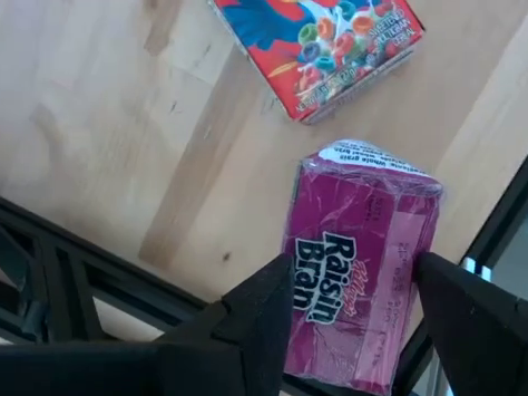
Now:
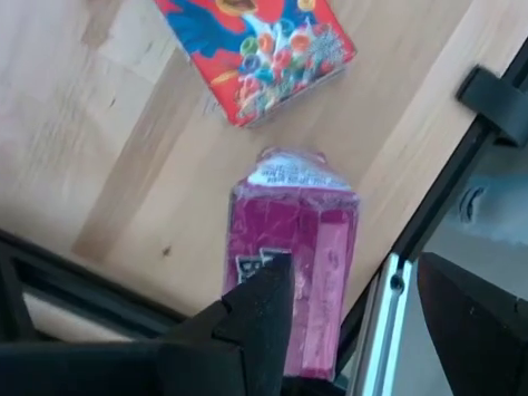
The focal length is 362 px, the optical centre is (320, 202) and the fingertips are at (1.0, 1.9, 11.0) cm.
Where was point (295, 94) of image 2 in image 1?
[358, 81]
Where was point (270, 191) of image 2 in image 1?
[342, 168]
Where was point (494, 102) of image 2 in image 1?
out of view
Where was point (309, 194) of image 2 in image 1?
[385, 176]
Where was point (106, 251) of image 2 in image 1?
[170, 257]
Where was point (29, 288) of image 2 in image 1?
[99, 292]
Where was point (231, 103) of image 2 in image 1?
[290, 95]
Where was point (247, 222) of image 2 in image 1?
[313, 199]
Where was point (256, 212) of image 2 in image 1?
[324, 190]
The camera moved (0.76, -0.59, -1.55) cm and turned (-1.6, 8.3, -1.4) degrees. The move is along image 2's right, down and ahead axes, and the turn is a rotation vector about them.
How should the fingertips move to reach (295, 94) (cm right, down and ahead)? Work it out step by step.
In image 1: (358, 81)
Lens distortion: small
With the camera's turn undone = (358, 81) rotated by (1.6, -8.3, 1.4) degrees = (309, 71)
Shift in y = 71 - 94 = -23 px
Pixels from centre = 71 - 202 = -131 px
Depth = (focal length · move down - pixels from centre · move ahead) / shift = (362 · (-0.59) - (-131) · (-1.55)) / (-23) = (-213.58 - 203.05) / (-23) = -416.63 / (-23) = 18.1 cm
Right of the camera = (x - centre x) · depth / focal length = (295 - 320) · 18.1 / 362 = -1.3 cm
Down from the camera = (y - centre y) · depth / focal length = (94 - 202) · 18.1 / 362 = -5.4 cm
Offset = (right, down, depth) - fingertips = (-1.3, -5.4, 18.1) - (1.0, 1.9, 11.0) = (-2.3, -7.3, 7.1) cm
If I closed now, would that point be between the fingertips? no
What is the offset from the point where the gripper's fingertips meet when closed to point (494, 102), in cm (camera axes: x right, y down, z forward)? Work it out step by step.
In image 1: out of view, so can't triangulate
Depth by eye ≈ 22.8 cm
Right of the camera = (x - centre x) · depth / focal length = (494 - 320) · 22.8 / 362 = 11.0 cm
Down from the camera = (y - centre y) · depth / focal length = (102 - 202) · 22.8 / 362 = -6.3 cm
Offset = (right, down, depth) - fingertips = (11.0, -6.3, 22.8) - (1.0, 1.9, 11.0) = (10.0, -8.2, 11.8) cm
If I closed now, would that point be between the fingertips? no
